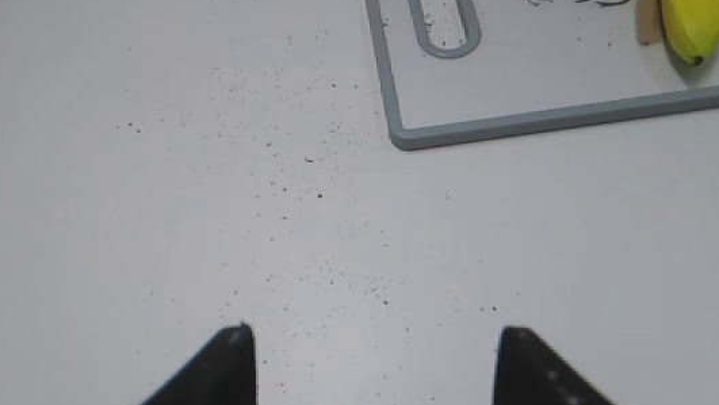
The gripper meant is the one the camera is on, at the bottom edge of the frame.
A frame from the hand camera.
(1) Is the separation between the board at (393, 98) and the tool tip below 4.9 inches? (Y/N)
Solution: N
